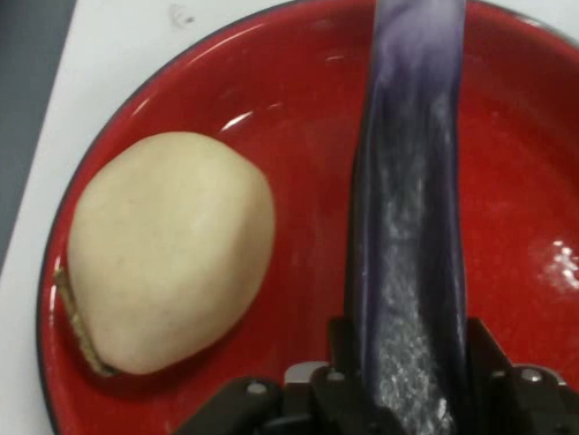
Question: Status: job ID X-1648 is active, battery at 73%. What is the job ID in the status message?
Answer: The job ID is X-1648.

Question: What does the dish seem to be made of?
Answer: It looks like enamel-coated metal.

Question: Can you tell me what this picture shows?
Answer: A pale, rounded object with a brown edge and a long dark purple object are in a shiny red dish with a dark rim, with black gripper parts at the bottom of the view.

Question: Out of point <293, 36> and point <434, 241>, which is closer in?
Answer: point <434, 241>

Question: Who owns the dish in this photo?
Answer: The photo can't tell me that.

